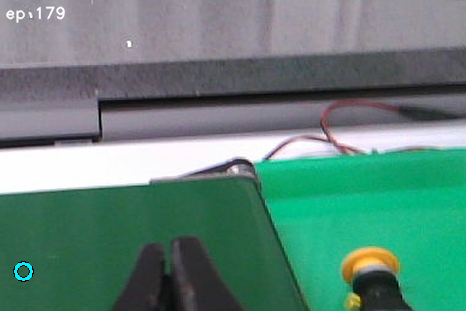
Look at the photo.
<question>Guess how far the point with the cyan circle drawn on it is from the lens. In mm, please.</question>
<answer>349</answer>
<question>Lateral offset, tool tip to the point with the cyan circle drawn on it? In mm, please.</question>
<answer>87 left</answer>
